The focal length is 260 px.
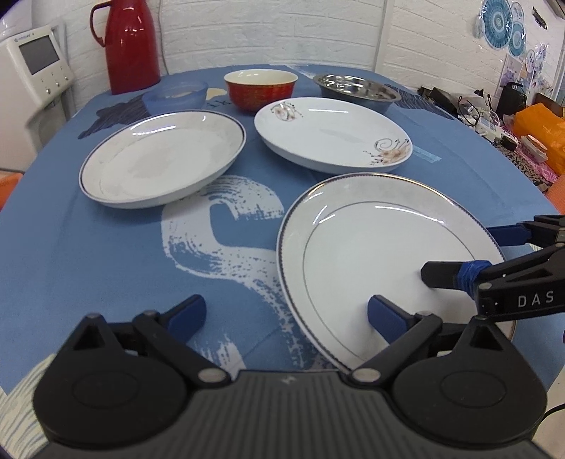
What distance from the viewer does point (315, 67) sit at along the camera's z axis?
669mm

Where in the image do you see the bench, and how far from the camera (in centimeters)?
(117, 268), 16.6 centimeters

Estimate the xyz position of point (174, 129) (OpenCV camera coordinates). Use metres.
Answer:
(-0.143, -0.128, 0.282)

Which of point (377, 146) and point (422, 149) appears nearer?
point (377, 146)

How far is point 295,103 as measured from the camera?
328 mm

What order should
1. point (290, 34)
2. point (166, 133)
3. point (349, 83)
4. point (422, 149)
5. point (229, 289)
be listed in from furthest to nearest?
point (290, 34) > point (349, 83) > point (422, 149) > point (166, 133) > point (229, 289)

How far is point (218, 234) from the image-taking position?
0.20 metres

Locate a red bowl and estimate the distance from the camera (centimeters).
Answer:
(260, 88), 30.7 centimeters

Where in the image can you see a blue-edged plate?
(162,157)

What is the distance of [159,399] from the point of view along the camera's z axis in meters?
0.05

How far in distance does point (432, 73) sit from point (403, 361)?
115.2 centimetres

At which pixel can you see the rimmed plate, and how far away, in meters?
[385,261], 0.181 meters

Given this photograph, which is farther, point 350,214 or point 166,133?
point 166,133

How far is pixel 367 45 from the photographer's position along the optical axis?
2.239 ft

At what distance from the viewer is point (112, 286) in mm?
155

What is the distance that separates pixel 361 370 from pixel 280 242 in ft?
0.34

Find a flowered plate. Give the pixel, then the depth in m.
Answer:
(332, 136), 0.314 m

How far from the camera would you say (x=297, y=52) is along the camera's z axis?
0.66m

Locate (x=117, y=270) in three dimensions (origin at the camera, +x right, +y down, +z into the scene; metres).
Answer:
(-0.130, 0.027, 0.165)

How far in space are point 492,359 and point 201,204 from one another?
0.22 m

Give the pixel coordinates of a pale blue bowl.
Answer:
(176, 94)

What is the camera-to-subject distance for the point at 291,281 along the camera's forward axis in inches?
5.71

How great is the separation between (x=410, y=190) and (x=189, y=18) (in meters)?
0.71
